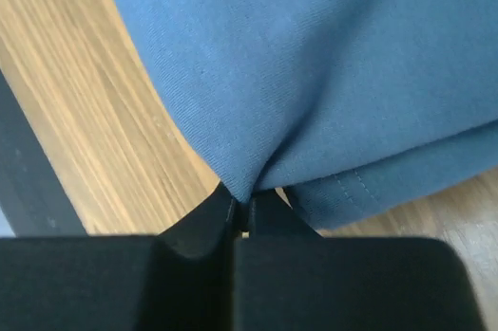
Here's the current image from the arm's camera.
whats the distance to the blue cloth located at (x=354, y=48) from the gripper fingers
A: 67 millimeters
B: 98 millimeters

A

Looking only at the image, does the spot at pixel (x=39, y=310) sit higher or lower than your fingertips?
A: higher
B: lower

B

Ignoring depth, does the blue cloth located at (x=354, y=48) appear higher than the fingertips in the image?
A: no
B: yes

B

